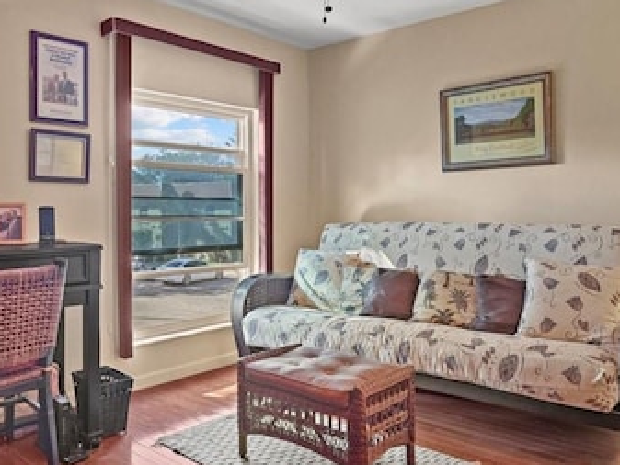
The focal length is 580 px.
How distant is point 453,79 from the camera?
3959mm

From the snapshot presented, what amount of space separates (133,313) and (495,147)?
2514mm

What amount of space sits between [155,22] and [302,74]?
1515 millimetres

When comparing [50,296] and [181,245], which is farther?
[181,245]

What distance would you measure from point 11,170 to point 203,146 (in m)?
1.39

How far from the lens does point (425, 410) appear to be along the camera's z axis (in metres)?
3.30

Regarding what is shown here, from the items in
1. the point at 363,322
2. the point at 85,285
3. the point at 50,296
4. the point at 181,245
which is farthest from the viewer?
the point at 181,245

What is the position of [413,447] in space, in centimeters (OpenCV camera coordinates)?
(42, 90, 249)

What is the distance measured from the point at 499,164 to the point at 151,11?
2.39 m

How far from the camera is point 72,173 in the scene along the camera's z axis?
10.0 feet

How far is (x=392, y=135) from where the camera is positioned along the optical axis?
4.27 meters

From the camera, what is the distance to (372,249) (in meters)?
3.92

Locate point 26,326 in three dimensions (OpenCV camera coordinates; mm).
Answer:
(-1101, 364, 2150)

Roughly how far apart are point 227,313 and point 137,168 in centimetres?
126

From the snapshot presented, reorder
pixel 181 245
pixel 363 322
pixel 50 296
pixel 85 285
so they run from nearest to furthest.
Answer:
1. pixel 50 296
2. pixel 85 285
3. pixel 363 322
4. pixel 181 245

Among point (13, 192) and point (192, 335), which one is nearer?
point (13, 192)

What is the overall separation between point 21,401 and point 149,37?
84.5 inches

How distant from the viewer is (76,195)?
3.10 m

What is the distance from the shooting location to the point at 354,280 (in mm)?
3641

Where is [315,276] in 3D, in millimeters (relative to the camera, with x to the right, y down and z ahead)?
(23, 276, 3676)

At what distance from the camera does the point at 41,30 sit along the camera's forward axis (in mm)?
2923

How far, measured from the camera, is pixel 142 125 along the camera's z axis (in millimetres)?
3514

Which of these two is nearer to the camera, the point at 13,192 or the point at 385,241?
the point at 13,192
